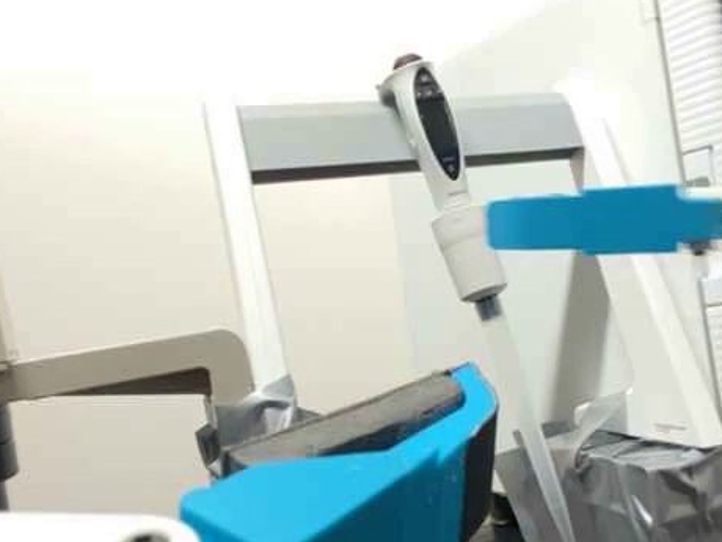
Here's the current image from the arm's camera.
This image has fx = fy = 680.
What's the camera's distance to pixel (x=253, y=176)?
roughly 45.2 cm
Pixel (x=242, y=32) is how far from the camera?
roughly 103.4 cm
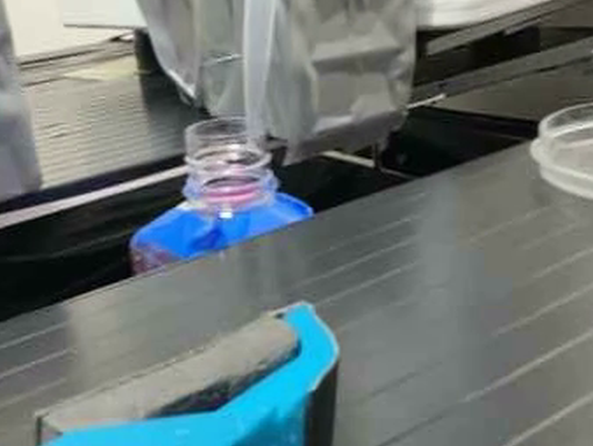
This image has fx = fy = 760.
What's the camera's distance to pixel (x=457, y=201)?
roughly 31.3 cm
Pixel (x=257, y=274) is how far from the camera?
roughly 25.9 cm
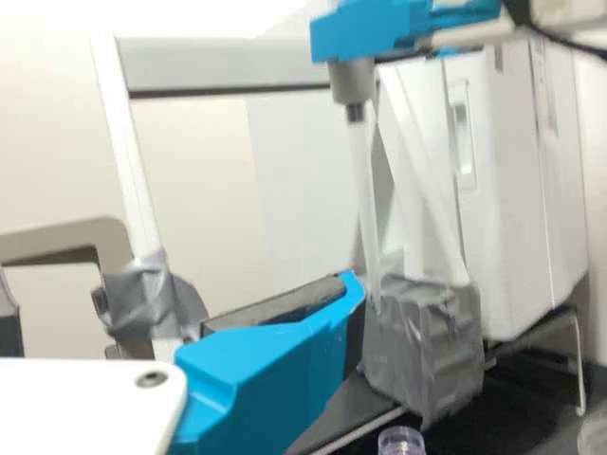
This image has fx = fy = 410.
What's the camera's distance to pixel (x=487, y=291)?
roughly 43.9 cm
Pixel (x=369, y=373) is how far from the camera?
roughly 45.9 cm
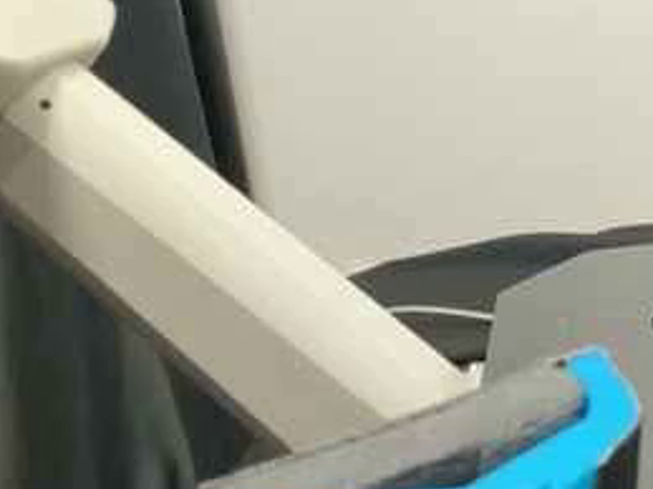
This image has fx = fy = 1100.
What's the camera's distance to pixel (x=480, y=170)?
roughly 128.0 cm
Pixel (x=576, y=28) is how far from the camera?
roughly 119.8 cm
